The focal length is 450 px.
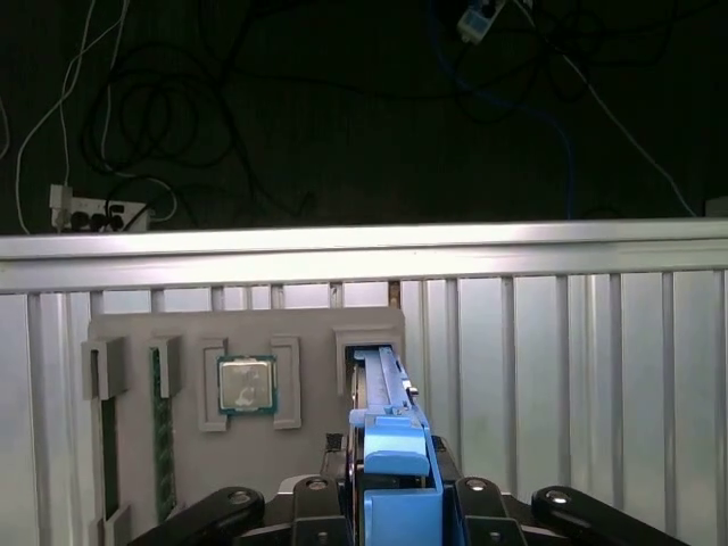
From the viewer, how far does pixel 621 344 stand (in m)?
0.323

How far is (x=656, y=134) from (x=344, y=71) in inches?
33.44

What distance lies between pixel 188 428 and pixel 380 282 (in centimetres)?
15.9

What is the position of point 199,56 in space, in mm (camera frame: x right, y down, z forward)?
(-407, -551, 1104)

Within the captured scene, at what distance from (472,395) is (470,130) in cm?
97.9

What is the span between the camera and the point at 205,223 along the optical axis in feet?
3.651

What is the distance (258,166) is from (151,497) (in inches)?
36.88

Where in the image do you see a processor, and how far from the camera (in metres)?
(247, 383), 0.284 metres

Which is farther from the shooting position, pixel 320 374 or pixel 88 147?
pixel 88 147

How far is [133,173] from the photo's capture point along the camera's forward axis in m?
1.102

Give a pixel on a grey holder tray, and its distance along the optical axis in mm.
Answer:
(298,449), 297 mm

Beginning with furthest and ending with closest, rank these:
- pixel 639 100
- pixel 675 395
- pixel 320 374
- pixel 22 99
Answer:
pixel 639 100 → pixel 22 99 → pixel 675 395 → pixel 320 374

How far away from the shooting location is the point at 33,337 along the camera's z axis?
296mm

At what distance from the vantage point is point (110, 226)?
1073mm

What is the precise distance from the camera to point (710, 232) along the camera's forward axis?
1.056 ft

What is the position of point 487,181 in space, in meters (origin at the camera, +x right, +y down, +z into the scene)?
(0.319, -0.252, 1.164)

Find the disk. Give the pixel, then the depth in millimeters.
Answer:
(383, 381), 194 millimeters

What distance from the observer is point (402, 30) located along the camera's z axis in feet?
3.718

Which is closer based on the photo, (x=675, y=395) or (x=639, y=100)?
(x=675, y=395)

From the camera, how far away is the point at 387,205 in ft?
3.751
